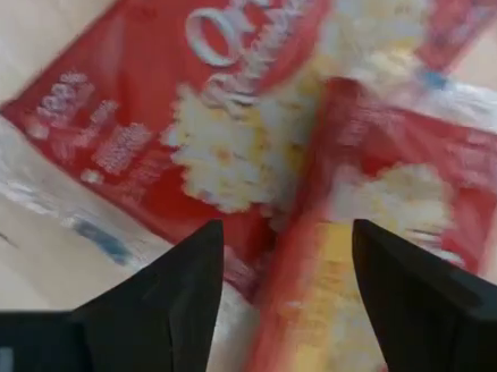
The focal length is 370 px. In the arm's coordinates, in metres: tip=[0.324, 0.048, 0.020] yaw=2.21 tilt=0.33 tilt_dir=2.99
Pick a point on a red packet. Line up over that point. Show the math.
Red packet: pixel (167, 110)
Where the gripper would land: (270, 211)
Offset right in the image ~ -0.035 m
Offset up in the image ~ 0.036 m
Image right, in the arm's axes = (cos(yaw), sin(yaw)) = (cos(2.21), sin(2.21)) = (-0.597, 0.803)
Image up, in the arm's axes = (-sin(yaw), cos(yaw)) = (-0.803, -0.597)
Move = offset right * image right + offset up * image up = -0.035 * (-0.597, 0.803) + 0.036 * (-0.803, -0.597) = (-0.008, -0.050) m
Target = tip + move = (0.324, 0.048) + (-0.008, -0.050) = (0.316, -0.002) m
Length of the move = sqrt((-0.008)**2 + (-0.050)**2) = 0.051 m
Lined up before moving (within 0.02 m)? 0.051 >= 0.02, so no
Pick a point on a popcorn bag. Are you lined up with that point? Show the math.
Popcorn bag: pixel (417, 141)
Where the gripper would land: (270, 211)
Offset right in the image ~ 0.051 m
Offset up in the image ~ 0.025 m
Image right, in the arm's axes = (cos(yaw), sin(yaw)) = (cos(2.21), sin(2.21)) = (-0.597, 0.803)
Image up, in the arm's axes = (-sin(yaw), cos(yaw)) = (-0.803, -0.597)
Move = offset right * image right + offset up * image up = 0.051 * (-0.597, 0.803) + 0.025 * (-0.803, -0.597) = (-0.051, 0.026) m
Target = tip + move = (0.324, 0.048) + (-0.051, 0.026) = (0.273, 0.074) m
Length of the move = sqrt((-0.051)**2 + 0.026**2) = 0.057 m
Lined up (within 0.02 m)? 0.057 >= 0.02, so no
